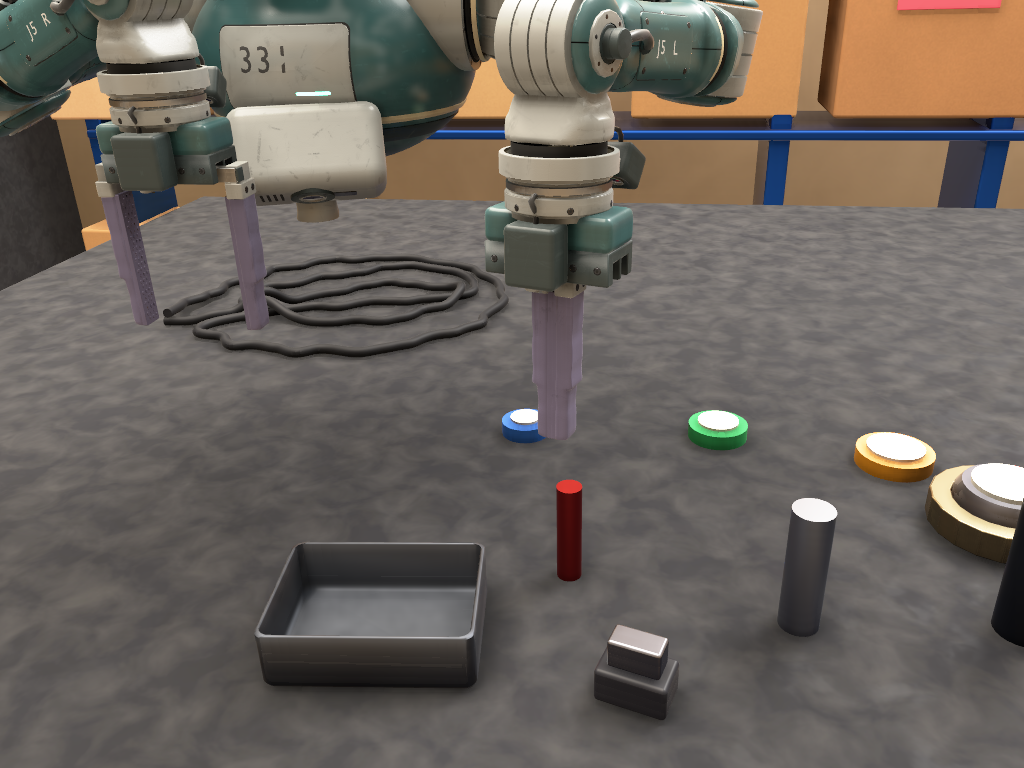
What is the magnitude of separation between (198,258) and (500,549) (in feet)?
4.114

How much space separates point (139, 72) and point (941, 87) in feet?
7.970

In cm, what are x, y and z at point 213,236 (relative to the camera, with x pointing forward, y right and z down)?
(200.8, -69.7, -34.4)

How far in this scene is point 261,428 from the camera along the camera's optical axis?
3.717ft

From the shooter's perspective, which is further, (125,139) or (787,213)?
(787,213)

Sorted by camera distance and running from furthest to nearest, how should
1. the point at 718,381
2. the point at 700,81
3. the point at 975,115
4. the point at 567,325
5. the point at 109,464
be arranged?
the point at 975,115 > the point at 718,381 > the point at 109,464 > the point at 700,81 > the point at 567,325

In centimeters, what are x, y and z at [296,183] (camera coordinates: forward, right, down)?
(77.2, -19.3, -18.0)

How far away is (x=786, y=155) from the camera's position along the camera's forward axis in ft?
8.399

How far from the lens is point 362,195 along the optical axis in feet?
2.686

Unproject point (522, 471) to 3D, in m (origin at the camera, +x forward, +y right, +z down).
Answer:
(1.016, 0.012, 0.103)

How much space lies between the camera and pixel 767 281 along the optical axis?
1609 millimetres

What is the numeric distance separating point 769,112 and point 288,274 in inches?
60.94

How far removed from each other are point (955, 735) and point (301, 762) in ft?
1.620

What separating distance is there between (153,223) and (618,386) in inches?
56.84

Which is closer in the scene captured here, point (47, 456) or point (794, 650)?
point (794, 650)

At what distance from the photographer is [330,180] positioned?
0.776m

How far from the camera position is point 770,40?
243.6 cm

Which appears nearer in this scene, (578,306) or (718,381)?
(578,306)

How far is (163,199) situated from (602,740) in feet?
10.309

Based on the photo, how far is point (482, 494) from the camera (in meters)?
0.973

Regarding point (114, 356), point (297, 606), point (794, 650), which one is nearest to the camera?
point (794, 650)

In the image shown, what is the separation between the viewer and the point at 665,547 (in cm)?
87.4

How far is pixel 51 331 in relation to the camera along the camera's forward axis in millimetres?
1478
